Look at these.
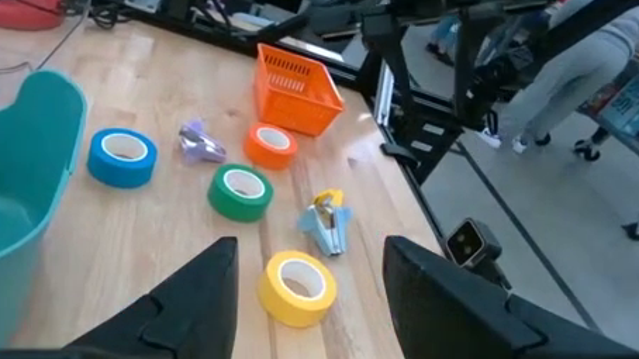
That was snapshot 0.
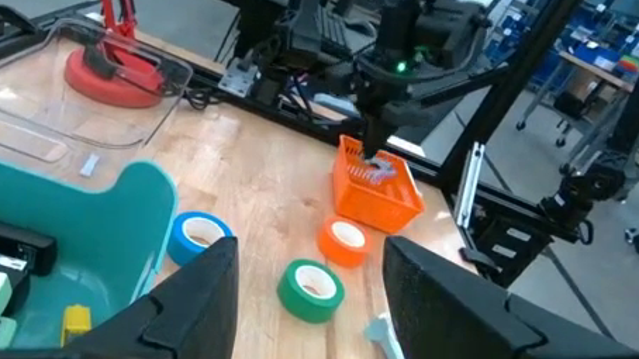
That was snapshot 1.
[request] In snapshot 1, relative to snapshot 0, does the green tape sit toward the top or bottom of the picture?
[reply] bottom
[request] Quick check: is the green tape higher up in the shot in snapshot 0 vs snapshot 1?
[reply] yes
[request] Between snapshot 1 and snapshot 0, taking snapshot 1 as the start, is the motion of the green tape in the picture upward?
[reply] yes
